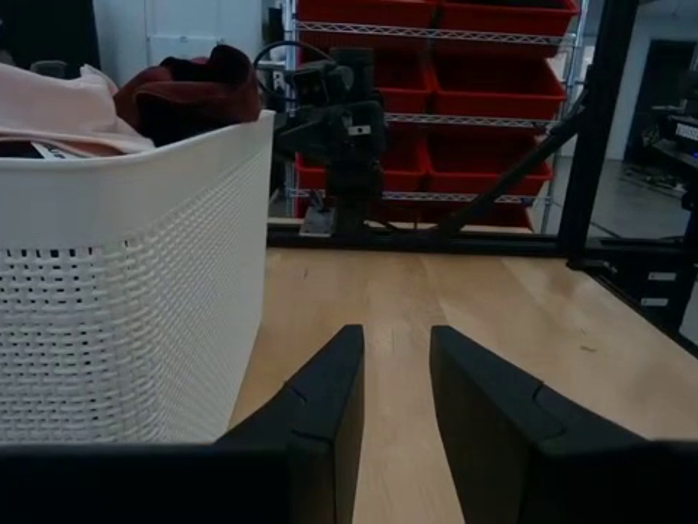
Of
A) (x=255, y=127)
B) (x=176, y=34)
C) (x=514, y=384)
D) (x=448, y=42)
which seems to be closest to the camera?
(x=514, y=384)

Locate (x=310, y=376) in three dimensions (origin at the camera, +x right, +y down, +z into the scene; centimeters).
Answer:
(-0.6, 1.9, 7.8)

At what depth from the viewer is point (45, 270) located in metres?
0.134

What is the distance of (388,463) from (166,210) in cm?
24.0

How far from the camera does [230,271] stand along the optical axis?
0.310 meters

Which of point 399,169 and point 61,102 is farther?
point 399,169

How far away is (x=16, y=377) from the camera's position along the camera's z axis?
14.7cm

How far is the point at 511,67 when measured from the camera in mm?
2117

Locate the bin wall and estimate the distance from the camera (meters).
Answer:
(66, 291), 0.139 meters

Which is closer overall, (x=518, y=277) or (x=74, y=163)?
(x=74, y=163)

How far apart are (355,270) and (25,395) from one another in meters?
0.540

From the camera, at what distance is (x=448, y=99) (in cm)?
200.2

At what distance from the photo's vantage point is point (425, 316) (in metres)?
0.546

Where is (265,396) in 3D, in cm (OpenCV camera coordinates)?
(-6.9, 11.2, 39.2)

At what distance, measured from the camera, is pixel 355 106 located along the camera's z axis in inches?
21.59

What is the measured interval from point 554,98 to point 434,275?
1.734 metres

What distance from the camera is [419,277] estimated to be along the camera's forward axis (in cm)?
66.3

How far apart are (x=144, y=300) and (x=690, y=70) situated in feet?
21.222
